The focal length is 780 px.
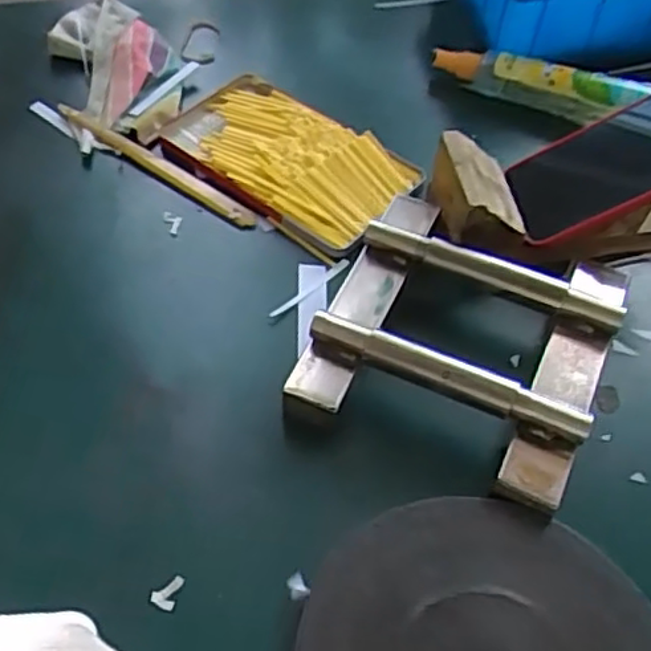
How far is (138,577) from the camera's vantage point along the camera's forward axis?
0.437 meters

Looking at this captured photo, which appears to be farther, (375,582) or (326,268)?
(326,268)

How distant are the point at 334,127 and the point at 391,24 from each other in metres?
0.220

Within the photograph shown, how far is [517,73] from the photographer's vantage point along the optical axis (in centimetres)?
69.7

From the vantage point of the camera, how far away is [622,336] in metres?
0.556

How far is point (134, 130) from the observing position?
647mm

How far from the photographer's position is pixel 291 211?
609 millimetres

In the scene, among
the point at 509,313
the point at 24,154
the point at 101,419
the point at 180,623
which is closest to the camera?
the point at 180,623

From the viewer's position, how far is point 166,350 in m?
0.537

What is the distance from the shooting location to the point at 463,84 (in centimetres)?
72.6

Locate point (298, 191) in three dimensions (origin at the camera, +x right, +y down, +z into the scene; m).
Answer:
(-0.021, -0.105, 0.614)

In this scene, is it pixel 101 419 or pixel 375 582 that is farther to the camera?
pixel 101 419

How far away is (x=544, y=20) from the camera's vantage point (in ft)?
2.285

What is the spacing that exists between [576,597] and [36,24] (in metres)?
0.662

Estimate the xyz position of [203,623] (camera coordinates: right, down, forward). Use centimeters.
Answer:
(-6.8, 16.4, 42.7)

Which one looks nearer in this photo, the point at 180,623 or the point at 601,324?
the point at 180,623

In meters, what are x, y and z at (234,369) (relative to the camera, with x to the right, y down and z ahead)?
(-0.063, 0.030, 0.533)

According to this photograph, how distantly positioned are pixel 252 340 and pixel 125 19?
369mm

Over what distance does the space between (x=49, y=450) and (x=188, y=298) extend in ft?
0.490

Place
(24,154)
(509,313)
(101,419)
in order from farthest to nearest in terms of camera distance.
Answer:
1. (24,154)
2. (509,313)
3. (101,419)

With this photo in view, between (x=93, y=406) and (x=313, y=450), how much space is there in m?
0.147

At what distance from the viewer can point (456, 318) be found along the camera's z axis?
57.5 cm

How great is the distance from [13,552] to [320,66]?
589 mm
